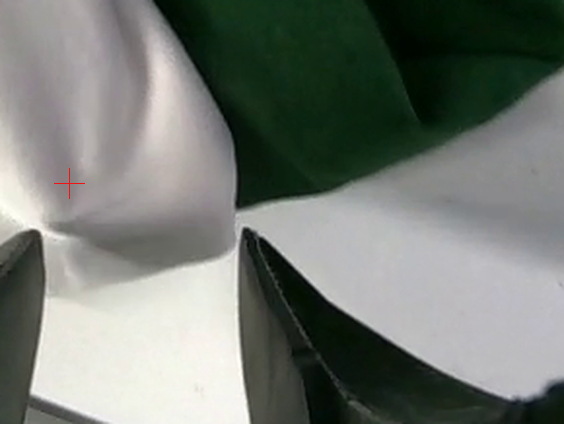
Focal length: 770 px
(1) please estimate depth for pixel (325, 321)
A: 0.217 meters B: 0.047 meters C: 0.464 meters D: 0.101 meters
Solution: D
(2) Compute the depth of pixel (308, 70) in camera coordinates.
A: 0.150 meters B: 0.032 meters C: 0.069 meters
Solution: A
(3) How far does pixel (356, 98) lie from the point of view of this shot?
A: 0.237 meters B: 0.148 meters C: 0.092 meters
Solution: B
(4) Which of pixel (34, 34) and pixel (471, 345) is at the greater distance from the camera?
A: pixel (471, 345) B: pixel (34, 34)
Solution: A
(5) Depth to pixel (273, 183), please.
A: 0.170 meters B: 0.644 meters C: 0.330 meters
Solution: A
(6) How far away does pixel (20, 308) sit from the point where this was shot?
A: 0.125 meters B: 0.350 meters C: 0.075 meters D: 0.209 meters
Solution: A
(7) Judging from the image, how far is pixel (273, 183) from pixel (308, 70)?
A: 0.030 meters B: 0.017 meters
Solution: A
